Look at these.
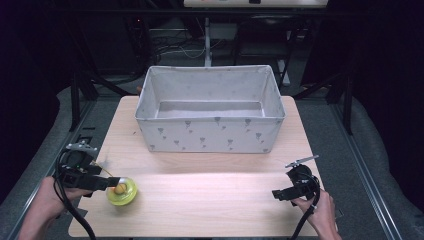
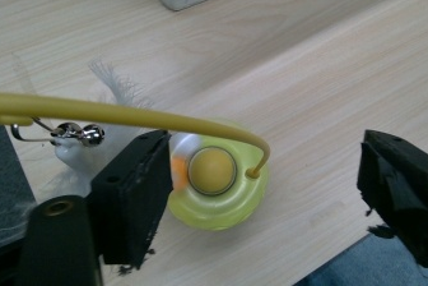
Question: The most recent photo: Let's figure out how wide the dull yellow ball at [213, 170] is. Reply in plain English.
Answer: The width of the dull yellow ball at [213, 170] is 3.5 cm.

